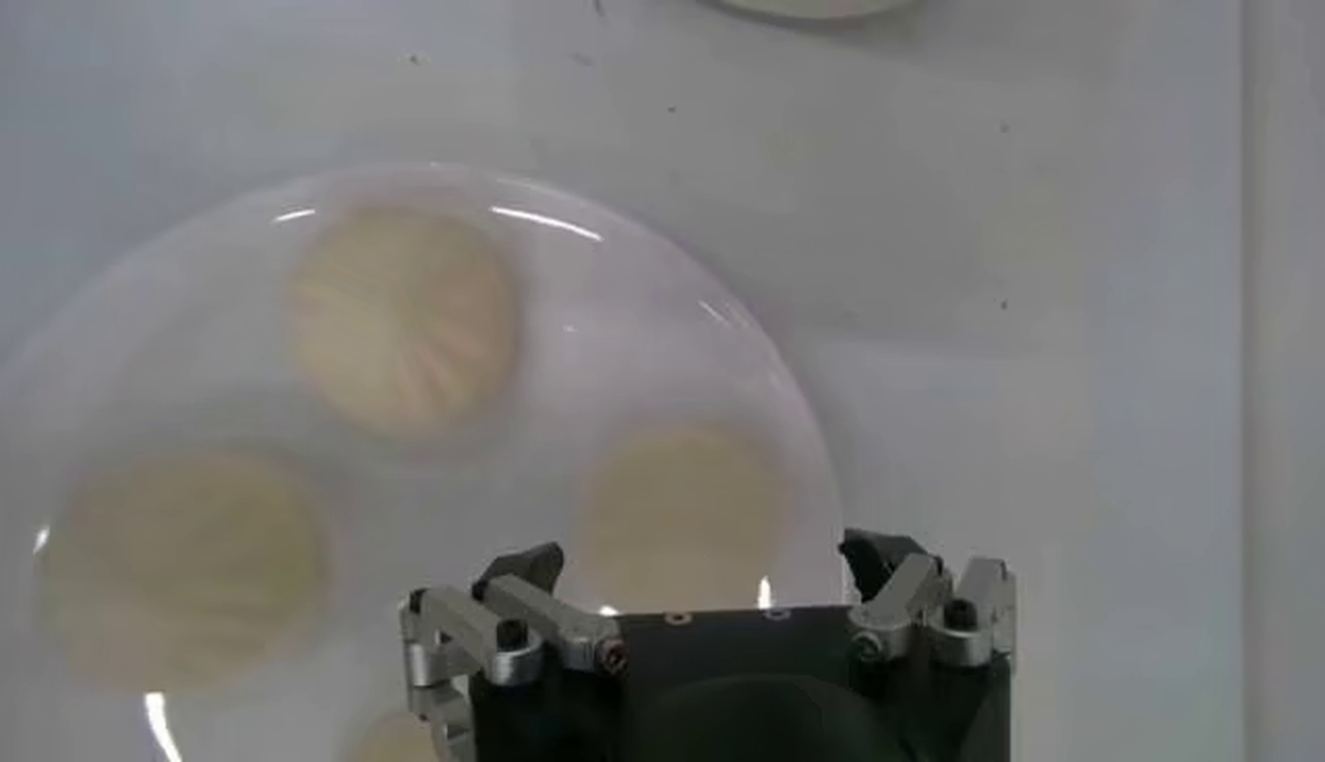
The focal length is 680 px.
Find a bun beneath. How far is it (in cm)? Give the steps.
Position in the image: (682, 508)
Edges: (589, 517), (779, 517)
Size in pixels = 779 - 589 = 190 px
Physical size ≈ 8.1 cm
Depth = focal length × physical size / size in pixels = 680 × 8.1 / 190 = 29.0 cm
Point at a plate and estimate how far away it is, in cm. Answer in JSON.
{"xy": [125, 353], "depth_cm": 23.3}
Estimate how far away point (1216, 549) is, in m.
0.37
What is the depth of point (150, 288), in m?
0.23
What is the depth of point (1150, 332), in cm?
36.9
